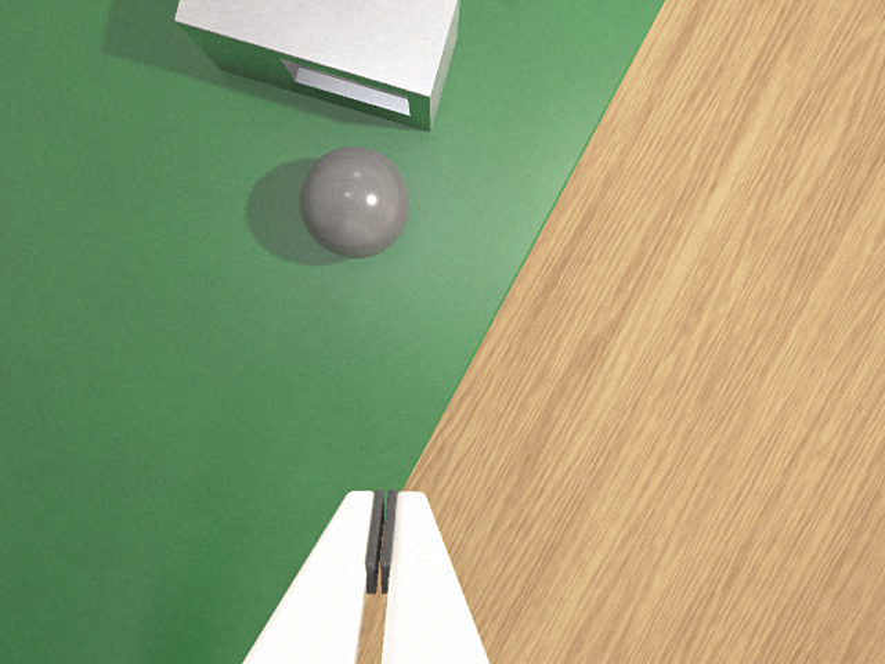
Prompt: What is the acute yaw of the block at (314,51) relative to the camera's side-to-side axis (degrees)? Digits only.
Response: 16

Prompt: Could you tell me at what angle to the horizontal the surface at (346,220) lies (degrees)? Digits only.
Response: 25

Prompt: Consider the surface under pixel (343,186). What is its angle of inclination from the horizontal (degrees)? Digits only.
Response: 9

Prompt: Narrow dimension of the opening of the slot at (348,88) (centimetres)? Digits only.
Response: 4

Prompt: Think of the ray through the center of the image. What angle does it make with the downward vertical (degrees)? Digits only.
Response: 3

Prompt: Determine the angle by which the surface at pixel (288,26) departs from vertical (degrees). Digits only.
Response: 90

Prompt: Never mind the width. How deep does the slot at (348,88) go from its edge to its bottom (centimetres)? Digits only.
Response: 1

